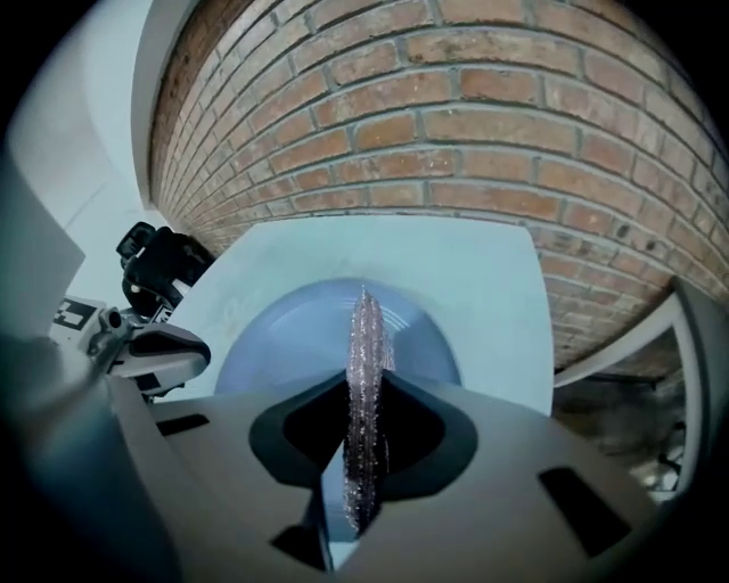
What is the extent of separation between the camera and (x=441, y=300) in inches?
7.38

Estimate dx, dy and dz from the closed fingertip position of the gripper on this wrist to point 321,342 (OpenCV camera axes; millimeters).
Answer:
(-44, 9, 79)

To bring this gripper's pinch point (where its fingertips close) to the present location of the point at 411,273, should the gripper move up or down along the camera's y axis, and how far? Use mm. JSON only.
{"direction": "up", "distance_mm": 71}

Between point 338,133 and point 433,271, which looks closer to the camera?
point 433,271

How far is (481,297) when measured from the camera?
17.5 centimetres

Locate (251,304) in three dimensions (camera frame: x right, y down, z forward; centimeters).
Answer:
(-20.4, 3.1, 26.9)

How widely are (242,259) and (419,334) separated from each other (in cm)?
47.7

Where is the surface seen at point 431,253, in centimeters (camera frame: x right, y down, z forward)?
(9.2, -4.9, 23.8)

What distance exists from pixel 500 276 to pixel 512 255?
49 mm

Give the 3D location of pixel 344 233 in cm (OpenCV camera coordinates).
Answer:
(-4.5, -10.6, 33.1)

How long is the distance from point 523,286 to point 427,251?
0.446 ft

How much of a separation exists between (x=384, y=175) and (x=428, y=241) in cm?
15.3

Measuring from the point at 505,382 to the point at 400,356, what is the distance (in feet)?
0.33

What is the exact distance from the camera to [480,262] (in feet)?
0.68

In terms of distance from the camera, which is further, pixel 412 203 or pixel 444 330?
pixel 412 203

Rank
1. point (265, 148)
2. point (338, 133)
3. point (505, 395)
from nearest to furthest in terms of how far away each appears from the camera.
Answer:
point (505, 395) → point (338, 133) → point (265, 148)

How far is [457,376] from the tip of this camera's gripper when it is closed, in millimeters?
76

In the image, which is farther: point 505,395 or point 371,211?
point 371,211

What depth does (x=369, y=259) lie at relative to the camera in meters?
0.26

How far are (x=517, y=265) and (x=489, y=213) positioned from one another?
12.4 centimetres

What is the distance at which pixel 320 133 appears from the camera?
0.837ft

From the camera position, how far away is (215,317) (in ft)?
0.91

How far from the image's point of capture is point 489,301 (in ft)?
0.56

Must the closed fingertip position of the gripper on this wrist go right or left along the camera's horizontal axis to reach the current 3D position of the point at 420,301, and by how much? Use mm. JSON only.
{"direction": "right", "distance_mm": 69}

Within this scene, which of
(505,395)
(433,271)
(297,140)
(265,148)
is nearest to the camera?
(505,395)

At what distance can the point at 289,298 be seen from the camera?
0.672ft

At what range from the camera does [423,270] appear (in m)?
0.22
